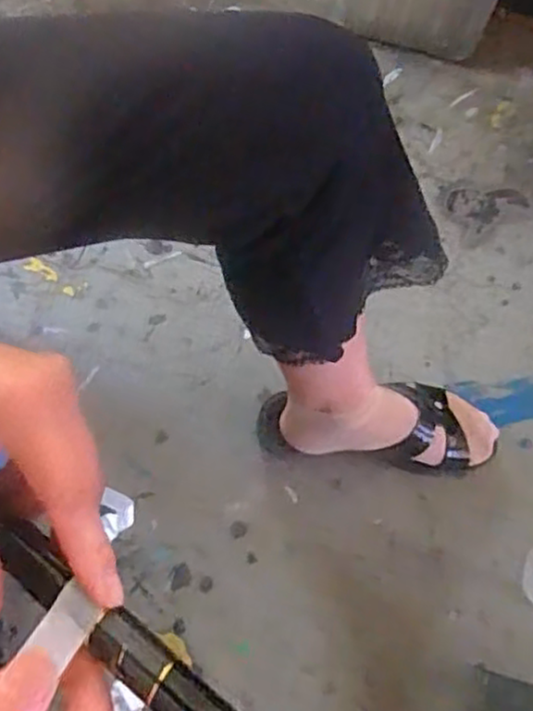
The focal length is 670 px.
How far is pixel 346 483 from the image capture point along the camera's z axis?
74.5 centimetres

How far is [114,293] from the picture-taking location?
2.592 feet

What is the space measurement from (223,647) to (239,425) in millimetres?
206

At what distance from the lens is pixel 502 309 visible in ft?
2.663

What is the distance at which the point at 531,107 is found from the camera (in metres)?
0.894

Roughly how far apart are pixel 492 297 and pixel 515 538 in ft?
0.839

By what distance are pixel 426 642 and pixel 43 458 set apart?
55.7cm

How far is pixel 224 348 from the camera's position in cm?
78.1

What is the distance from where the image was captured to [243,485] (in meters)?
0.742

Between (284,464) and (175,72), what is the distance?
1.595 feet

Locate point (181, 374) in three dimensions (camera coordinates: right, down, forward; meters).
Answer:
(-0.100, 0.014, 0.774)

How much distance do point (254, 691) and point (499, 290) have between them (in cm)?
49.3

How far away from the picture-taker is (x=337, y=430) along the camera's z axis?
0.656 metres

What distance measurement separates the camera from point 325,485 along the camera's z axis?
745mm

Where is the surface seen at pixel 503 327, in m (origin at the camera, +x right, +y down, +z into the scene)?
(0.267, -0.043, 0.807)

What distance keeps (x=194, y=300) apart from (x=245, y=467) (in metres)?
0.196

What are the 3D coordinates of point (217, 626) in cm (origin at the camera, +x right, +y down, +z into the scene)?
(-5.3, 24.9, 71.3)

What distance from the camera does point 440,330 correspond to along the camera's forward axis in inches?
31.31
